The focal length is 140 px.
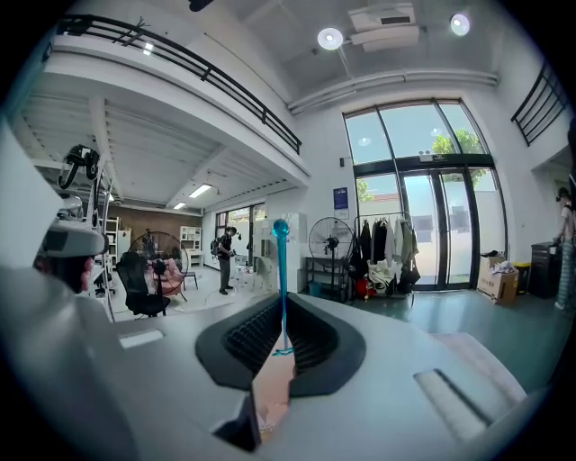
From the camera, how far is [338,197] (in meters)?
2.65

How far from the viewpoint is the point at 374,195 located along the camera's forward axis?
97.83 inches

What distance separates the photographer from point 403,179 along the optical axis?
2.16 metres

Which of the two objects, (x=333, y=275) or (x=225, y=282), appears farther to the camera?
(x=225, y=282)

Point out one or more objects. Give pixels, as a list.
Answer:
- star stick (282, 271)

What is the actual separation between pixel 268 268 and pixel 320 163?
8.965ft

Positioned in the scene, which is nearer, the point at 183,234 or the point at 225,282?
the point at 225,282

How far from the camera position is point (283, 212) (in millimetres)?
3422

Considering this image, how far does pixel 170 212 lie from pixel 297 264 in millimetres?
5559

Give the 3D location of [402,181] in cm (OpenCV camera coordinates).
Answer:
(232.6, -93.6, 217.3)

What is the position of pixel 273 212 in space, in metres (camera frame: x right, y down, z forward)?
(-0.415, -0.418, 3.615)

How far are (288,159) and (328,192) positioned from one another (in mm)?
1078

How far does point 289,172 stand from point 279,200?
116.5 cm

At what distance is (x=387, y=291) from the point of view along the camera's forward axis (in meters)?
1.87

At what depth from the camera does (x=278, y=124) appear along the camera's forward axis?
8.491ft

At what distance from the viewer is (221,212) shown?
5.19m

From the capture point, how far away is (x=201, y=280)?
11.842ft

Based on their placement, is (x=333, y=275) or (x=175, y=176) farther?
(x=175, y=176)
